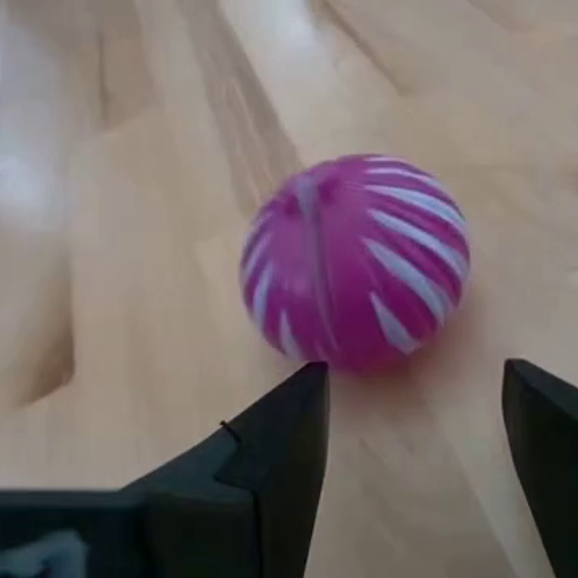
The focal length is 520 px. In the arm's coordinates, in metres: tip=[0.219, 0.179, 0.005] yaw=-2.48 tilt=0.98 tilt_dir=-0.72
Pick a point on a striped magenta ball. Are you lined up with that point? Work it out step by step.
Striped magenta ball: at (356, 248)
Where the gripper would land if lowered vertically: (432, 418)
Gap right in the picture ≈ -0.007 m
Gap up in the picture ≈ 0.023 m
Picture right, in the arm's axes = (cos(yaw), sin(yaw)) = (cos(-2.48), sin(-2.48)) = (-0.789, -0.614)
Picture up, in the arm's axes = (-sin(yaw), cos(yaw)) = (0.614, -0.789)
Move = gap right × picture right + gap up × picture up = -0.007 × (-0.789, -0.614) + 0.023 × (0.614, -0.789) = (0.020, -0.014) m
Target = tip + move = (0.219, 0.179) + (0.020, -0.014) = (0.239, 0.165) m
Distance to move = √(0.020² + (-0.014)²) = 0.024 m
Lined up (within 0.02 m)? 0.024 ≥ 0.02, so no
